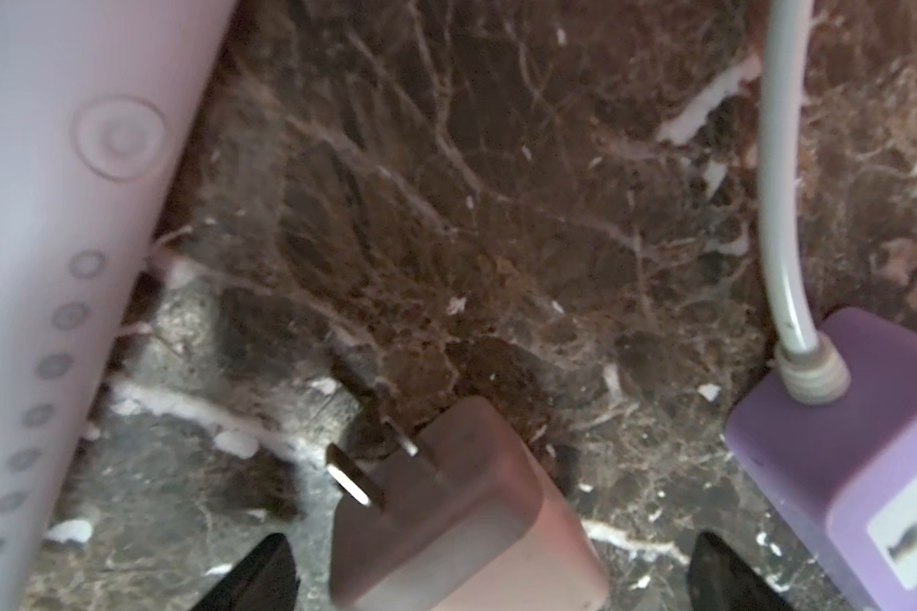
The gripper's remaining advance to be level with the purple power strip seen at [915, 501] is 1 cm.
The left/right gap between the gripper fingers and the purple power strip seen at [915, 501] measures 10 cm right.
Your fingertips get to the pink adapter seen at [467, 552] if you move the hand 0 cm left, 1 cm up and 1 cm back.
Getting the TCP in line with the electric toothbrush seen at [13, 249] takes 6 cm left and 7 cm up.
